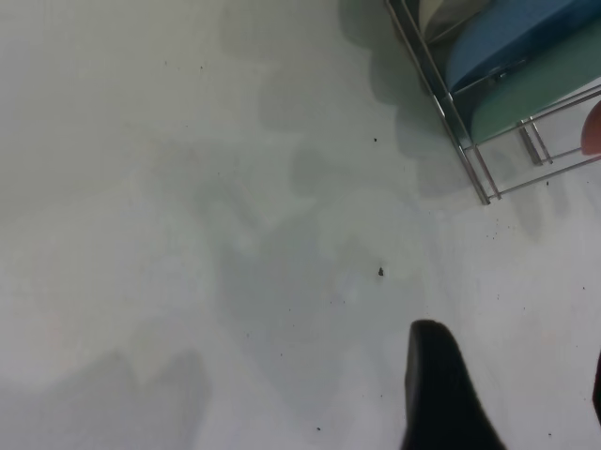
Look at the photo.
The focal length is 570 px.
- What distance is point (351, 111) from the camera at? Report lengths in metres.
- 0.32 metres
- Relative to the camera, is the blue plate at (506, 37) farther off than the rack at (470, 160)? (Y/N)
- N
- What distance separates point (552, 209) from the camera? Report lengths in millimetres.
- 433 millimetres
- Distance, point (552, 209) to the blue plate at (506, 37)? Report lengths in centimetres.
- 20 centimetres
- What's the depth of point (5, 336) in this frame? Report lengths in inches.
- 8 inches
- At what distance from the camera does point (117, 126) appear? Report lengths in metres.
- 0.24 metres
